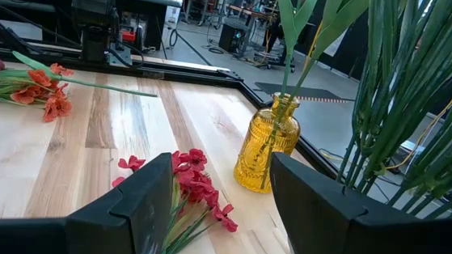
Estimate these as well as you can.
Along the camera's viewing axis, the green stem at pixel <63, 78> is forty-four centimetres out.
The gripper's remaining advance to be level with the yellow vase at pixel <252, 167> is twenty-one centimetres.
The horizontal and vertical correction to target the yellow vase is six centimetres right and twelve centimetres down.
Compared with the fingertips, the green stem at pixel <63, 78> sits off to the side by twenty-four centimetres left.
